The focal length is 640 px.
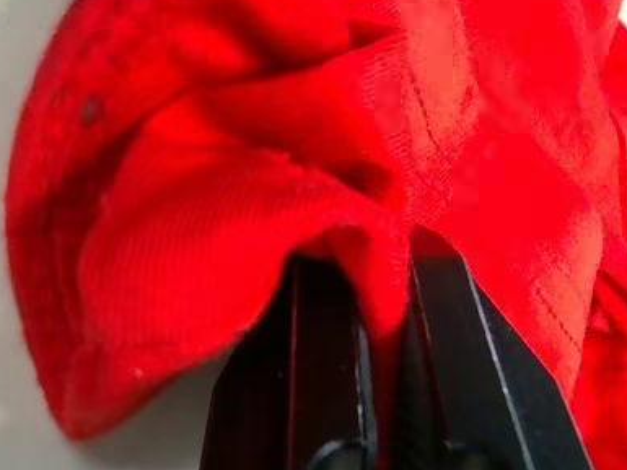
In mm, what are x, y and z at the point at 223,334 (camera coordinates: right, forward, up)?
(-9, 64, -10)

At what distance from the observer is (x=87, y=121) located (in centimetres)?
7.1

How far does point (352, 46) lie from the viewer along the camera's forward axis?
84 mm

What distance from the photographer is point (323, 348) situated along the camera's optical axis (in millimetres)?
62

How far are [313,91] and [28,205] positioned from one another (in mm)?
35

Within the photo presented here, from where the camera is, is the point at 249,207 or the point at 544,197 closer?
the point at 249,207

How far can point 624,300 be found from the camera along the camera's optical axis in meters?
0.153

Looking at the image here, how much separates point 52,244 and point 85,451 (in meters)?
0.024

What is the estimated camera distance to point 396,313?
0.067 metres

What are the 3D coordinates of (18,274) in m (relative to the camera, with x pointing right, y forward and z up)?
(-0.033, 0.072, -0.004)

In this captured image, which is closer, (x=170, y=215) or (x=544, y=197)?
(x=170, y=215)

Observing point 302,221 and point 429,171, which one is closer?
point 302,221

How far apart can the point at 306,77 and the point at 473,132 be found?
5.3cm

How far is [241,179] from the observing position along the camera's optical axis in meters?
0.067

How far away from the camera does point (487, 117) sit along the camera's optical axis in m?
0.124

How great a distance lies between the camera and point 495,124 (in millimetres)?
126

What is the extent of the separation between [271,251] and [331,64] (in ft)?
0.085

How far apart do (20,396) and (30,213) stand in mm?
20

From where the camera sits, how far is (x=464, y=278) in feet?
0.233

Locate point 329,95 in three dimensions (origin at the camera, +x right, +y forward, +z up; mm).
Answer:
(2, 75, 16)
